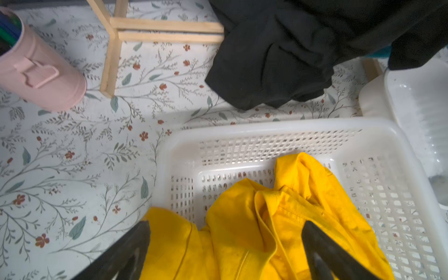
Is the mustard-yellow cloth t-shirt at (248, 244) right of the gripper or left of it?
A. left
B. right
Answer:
B. right
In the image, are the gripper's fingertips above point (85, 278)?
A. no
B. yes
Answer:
B. yes
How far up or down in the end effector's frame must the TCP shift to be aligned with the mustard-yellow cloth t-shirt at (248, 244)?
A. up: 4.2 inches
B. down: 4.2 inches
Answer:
B. down: 4.2 inches
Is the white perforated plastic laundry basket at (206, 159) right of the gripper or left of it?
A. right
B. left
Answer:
B. left
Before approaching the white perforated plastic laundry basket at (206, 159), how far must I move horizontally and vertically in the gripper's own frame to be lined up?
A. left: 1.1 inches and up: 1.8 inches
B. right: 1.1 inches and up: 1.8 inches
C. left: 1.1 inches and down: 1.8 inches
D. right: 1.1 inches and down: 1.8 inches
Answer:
C. left: 1.1 inches and down: 1.8 inches
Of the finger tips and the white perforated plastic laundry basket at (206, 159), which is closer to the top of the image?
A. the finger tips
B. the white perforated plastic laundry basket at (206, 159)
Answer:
B. the white perforated plastic laundry basket at (206, 159)
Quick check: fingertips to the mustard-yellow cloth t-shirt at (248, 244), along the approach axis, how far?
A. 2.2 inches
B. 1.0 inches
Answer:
A. 2.2 inches
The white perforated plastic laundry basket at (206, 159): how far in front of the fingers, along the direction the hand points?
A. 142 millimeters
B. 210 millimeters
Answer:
A. 142 millimeters
